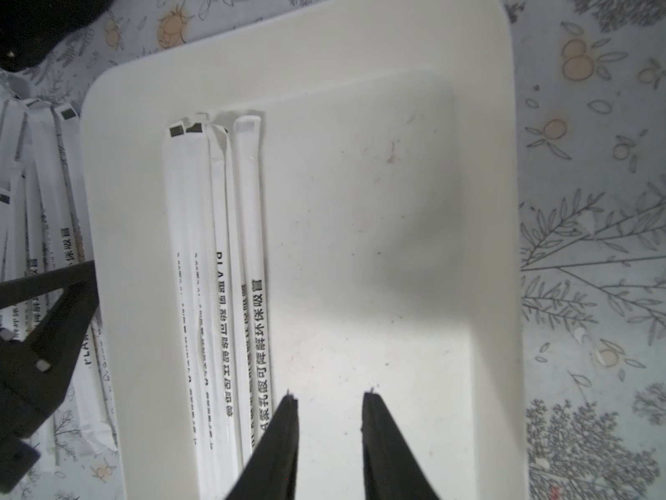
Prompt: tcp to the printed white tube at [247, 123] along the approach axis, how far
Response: 9.9 cm.

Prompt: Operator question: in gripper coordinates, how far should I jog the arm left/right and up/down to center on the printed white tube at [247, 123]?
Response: 4.6 cm to the left and 7.7 cm up.

